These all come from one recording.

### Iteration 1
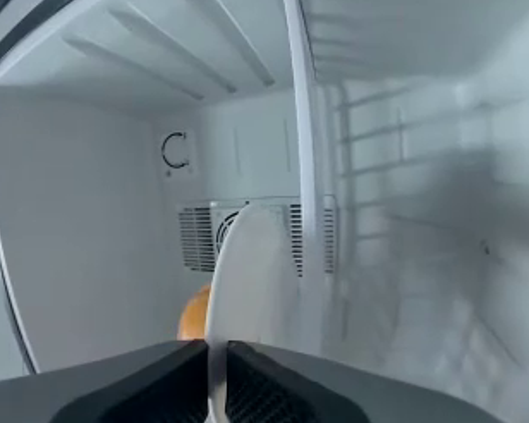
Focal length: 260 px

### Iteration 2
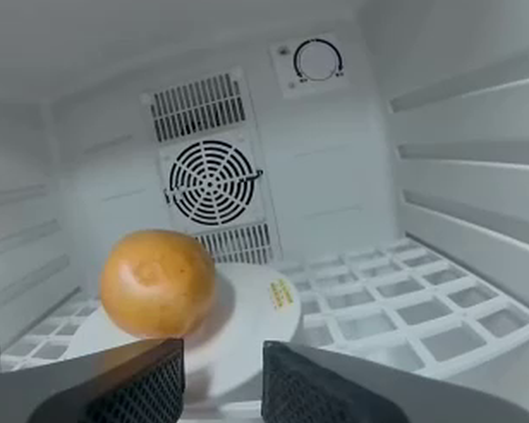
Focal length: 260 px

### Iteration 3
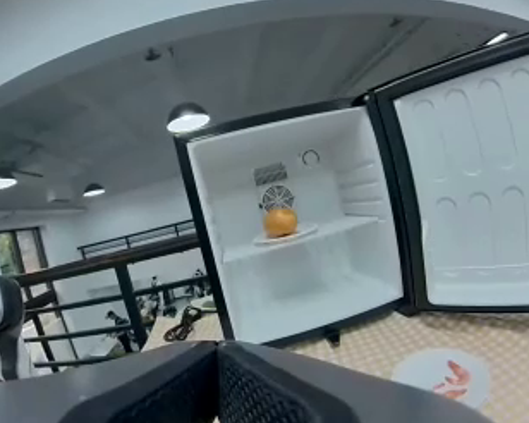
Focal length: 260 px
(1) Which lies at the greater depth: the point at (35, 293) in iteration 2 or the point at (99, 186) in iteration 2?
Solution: the point at (99, 186) in iteration 2
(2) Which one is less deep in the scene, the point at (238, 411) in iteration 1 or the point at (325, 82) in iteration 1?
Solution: the point at (238, 411) in iteration 1
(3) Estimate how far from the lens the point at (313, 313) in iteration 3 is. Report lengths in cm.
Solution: around 59 centimetres
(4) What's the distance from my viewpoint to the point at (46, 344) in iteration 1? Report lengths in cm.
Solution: around 18 centimetres
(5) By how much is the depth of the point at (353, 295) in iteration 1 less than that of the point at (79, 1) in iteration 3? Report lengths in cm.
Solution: 80 centimetres
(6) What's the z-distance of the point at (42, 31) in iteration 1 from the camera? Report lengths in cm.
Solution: around 10 centimetres
